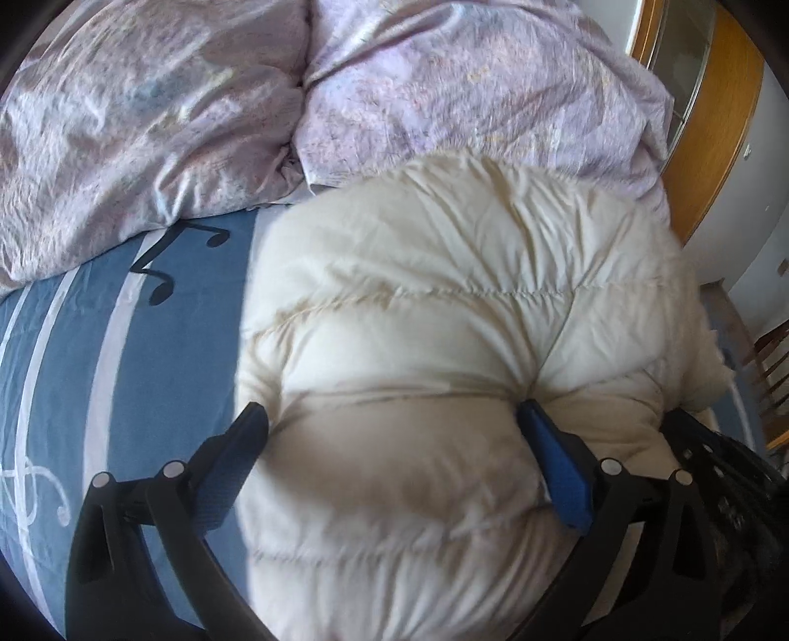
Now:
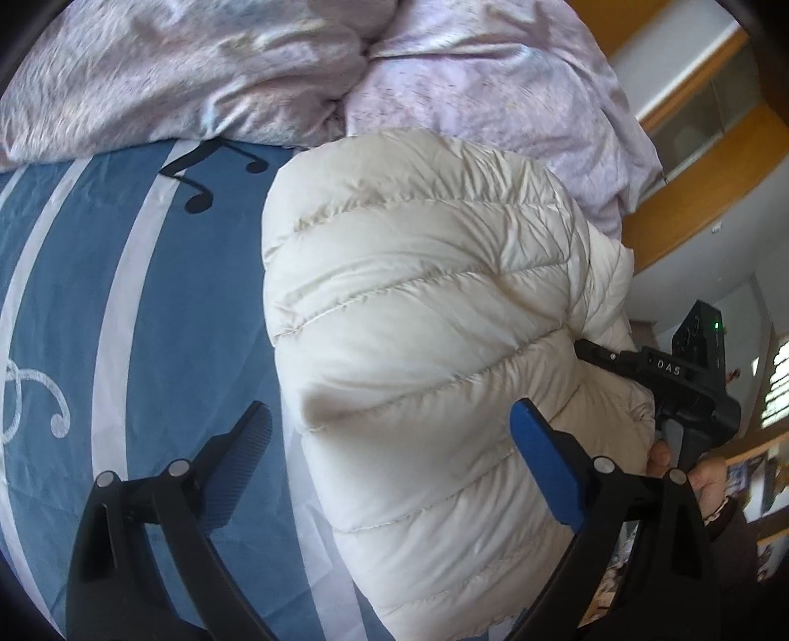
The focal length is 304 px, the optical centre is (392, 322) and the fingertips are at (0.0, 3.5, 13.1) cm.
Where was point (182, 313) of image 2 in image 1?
[149, 411]
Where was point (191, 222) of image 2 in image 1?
[154, 314]
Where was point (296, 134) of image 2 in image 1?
[248, 192]
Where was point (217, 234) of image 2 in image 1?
[177, 322]
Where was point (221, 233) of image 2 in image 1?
[180, 320]
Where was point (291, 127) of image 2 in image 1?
[240, 187]
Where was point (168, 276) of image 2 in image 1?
[136, 374]
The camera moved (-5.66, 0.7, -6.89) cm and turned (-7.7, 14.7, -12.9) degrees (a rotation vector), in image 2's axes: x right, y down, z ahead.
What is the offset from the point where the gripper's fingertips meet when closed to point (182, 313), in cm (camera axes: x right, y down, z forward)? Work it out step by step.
Match in image 1: (149, 411)
Lens distortion: too large to triangulate
Depth ≈ 17.0 cm
Right of the camera ≈ -14.2 cm
Down from the camera ≈ -0.6 cm
Offset = (right, down, depth) - fingertips = (-14.2, -0.6, 17.0) - (0.0, 3.5, 13.1) = (-14.2, -4.1, 3.9) cm
Between the fingers? no
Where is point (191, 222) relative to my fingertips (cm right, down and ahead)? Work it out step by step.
Match in image 1: (154, 314)
Lens distortion: too large to triangulate
Depth ≈ 19.6 cm
Right of the camera ≈ -16.2 cm
Down from the camera ≈ -8.1 cm
Offset = (right, down, depth) - fingertips = (-16.2, -8.1, 19.6) - (0.0, 3.5, 13.1) = (-16.2, -11.6, 6.5) cm
Between the fingers? no
